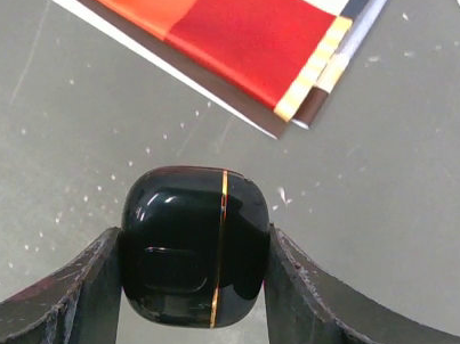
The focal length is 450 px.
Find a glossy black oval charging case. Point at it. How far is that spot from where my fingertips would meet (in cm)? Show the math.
Where the fingertips would meet: pixel (196, 241), depth ≈ 14.9 cm
Glossy black oval charging case: pixel (193, 239), depth ≈ 12.7 cm
Forward = object depth - fingertip depth = 12.7 - 14.9 = -2.2 cm
Right of the fingertips ≈ 0.0 cm
Down from the fingertips ≈ -0.3 cm
Straight-line distance = √(forward² + right² + down²) = √((-2.2)² + 0.0² + (-0.3)²) = 2.2 cm
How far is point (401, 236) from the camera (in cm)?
31.7
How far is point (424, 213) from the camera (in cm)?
31.9
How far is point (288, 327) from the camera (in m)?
0.103
